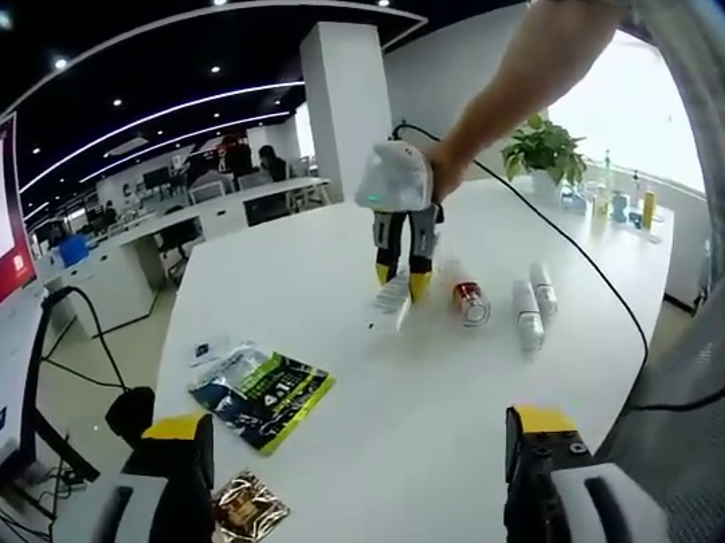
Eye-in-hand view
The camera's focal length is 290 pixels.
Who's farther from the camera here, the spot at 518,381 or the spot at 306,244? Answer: Looks like the spot at 306,244.
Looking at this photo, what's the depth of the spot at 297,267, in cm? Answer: Around 59.5 cm.
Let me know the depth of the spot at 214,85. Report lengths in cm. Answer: The spot at 214,85 sits about 338.7 cm away.
